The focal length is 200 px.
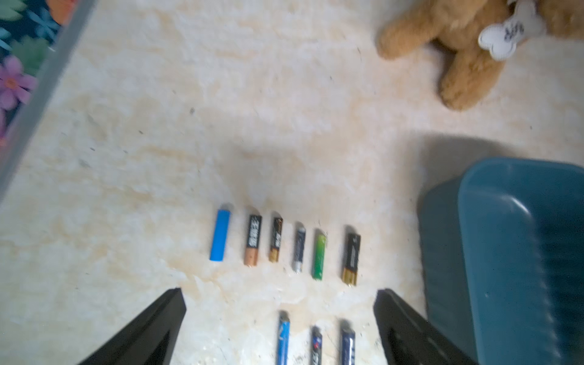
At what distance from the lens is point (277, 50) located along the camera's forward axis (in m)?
0.278

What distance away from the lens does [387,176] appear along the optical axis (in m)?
0.246

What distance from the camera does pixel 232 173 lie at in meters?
0.233

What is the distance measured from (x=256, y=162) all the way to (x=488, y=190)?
0.925 feet

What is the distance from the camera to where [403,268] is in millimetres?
223

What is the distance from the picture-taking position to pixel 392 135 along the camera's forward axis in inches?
10.21

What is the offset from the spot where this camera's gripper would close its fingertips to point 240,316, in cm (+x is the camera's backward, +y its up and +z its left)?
(-10.7, -7.3, 4.4)

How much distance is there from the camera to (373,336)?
207 millimetres

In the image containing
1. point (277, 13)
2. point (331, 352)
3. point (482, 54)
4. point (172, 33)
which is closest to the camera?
point (331, 352)

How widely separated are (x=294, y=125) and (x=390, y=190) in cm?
13.6

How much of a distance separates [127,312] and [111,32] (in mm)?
320

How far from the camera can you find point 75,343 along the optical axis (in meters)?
0.187

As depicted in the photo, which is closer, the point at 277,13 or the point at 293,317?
the point at 293,317

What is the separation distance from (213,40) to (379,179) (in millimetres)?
274

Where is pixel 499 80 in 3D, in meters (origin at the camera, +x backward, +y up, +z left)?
(-0.294, 0.138, -0.310)

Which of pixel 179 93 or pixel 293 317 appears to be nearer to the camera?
pixel 293 317

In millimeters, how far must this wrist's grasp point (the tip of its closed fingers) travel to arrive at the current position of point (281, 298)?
128

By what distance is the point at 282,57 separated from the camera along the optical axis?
27.6cm

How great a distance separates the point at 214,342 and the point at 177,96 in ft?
0.842

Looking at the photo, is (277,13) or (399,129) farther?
(277,13)

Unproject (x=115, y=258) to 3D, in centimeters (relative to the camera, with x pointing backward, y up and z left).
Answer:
(-20.5, -7.1, 17.1)

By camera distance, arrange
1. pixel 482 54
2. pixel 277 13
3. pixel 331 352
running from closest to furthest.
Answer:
pixel 331 352 → pixel 482 54 → pixel 277 13

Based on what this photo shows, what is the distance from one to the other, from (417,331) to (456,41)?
12.57 inches

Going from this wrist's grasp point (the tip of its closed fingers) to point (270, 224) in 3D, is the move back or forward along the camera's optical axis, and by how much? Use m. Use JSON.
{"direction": "forward", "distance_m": 0.128}

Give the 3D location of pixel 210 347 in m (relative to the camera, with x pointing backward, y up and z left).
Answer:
(-0.194, -0.147, 0.071)

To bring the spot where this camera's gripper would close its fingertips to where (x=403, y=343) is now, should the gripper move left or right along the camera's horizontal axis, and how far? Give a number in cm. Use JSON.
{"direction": "right", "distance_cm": 4.5}

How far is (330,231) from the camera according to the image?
0.743ft
